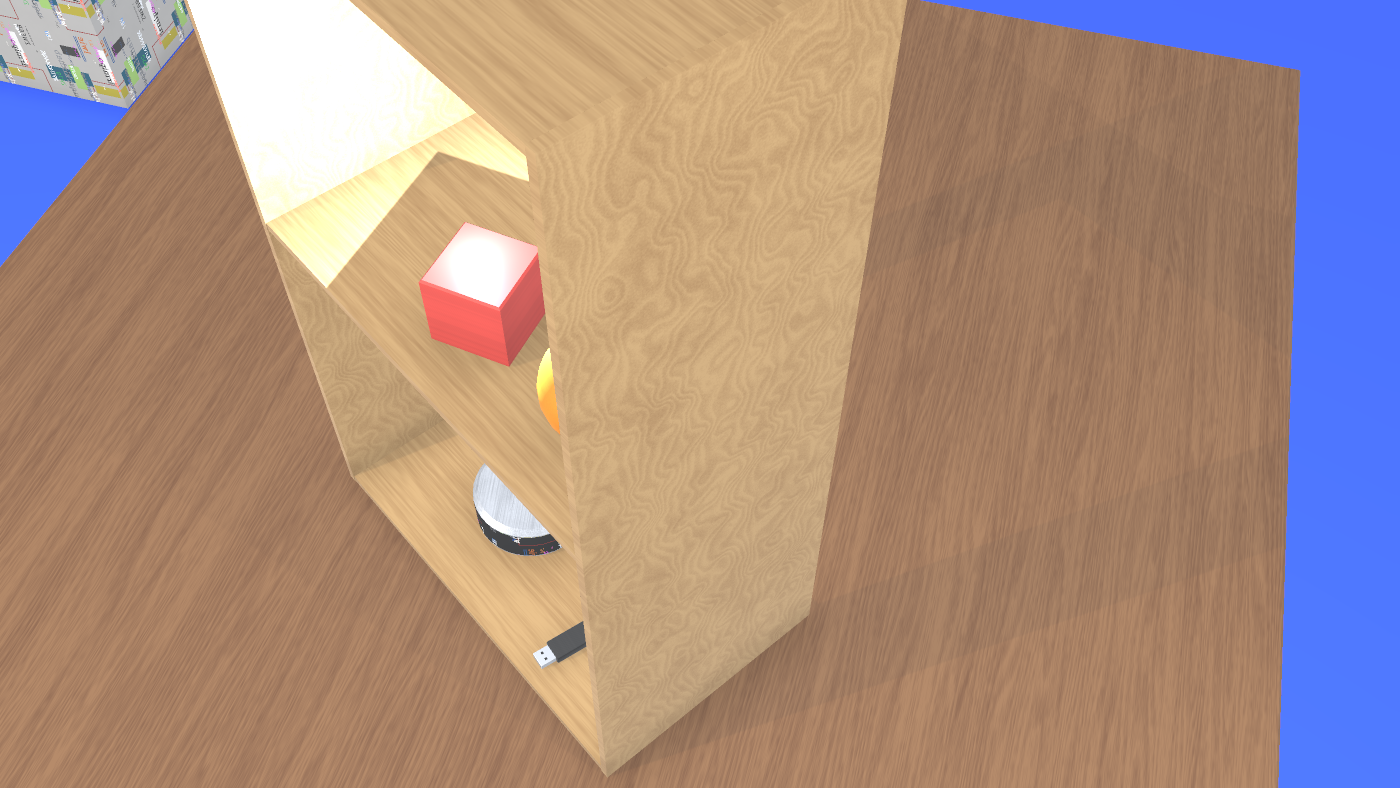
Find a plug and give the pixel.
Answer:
(562, 646)

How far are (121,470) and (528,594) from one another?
343 millimetres

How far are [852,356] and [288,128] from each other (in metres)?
0.515

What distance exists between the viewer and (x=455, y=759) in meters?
0.911

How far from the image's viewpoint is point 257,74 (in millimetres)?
748

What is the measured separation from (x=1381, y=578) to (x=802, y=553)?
145.0 centimetres

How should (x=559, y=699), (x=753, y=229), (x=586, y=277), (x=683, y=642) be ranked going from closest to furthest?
(x=586, y=277), (x=753, y=229), (x=683, y=642), (x=559, y=699)

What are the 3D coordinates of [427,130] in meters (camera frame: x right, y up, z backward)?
(-0.174, 0.169, -0.863)

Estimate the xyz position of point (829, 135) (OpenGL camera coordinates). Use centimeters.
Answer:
(5.6, 11.1, -58.0)

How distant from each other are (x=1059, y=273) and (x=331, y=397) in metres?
0.629

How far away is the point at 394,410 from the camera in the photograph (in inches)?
40.29

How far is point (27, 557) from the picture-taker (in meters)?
1.002

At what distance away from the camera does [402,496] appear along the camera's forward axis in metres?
1.031

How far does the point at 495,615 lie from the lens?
38.20 inches

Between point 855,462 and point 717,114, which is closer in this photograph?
point 717,114

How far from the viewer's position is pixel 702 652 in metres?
0.878

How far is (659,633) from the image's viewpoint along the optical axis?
807mm

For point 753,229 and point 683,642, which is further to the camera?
point 683,642
